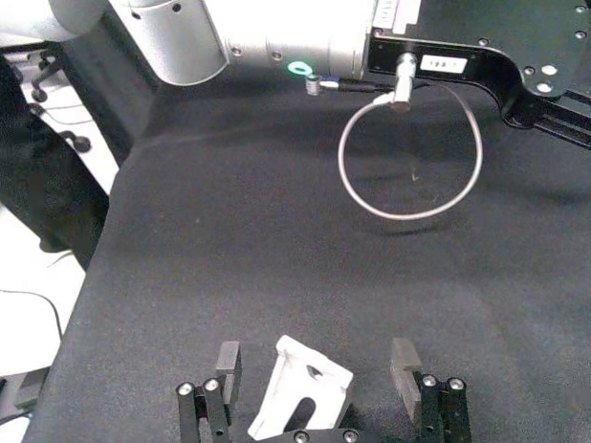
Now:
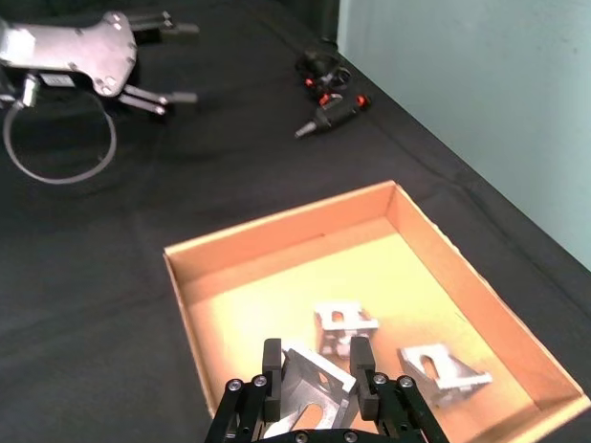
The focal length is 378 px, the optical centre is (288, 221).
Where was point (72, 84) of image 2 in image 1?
[460, 70]
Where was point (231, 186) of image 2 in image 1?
out of view
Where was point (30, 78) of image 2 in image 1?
[406, 58]
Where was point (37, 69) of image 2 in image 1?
[423, 43]
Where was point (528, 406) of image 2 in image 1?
out of view
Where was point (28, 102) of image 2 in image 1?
[403, 96]
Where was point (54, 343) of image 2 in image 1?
out of view
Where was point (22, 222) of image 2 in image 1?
[322, 259]
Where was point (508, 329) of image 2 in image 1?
out of view
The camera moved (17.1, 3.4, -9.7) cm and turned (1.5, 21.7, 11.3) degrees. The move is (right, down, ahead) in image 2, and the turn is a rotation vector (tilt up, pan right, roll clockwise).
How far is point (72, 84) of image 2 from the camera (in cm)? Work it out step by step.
Match in image 1: (460, 70)
Lens distortion: small
Corrected for the turn = (460, 70) rotated by (-1.5, -21.7, -11.3) degrees = (278, 78)
Disparity in x = 278 - 72 = 206 px
Pixels from centre = 278 - 288 = -10 px
Depth = (focal length × move right - pixels from centre × move ahead) / disparity = (378 × 17.1 - (-10) × (-9.7)) / 206 = (6463.8 - 97) / 206 = 6366.8 / 206 = 30.9 cm
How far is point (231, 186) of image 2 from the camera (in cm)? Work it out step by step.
Match in image 1: out of view, so can't triangulate
Estimated depth ≈ 37.5 cm
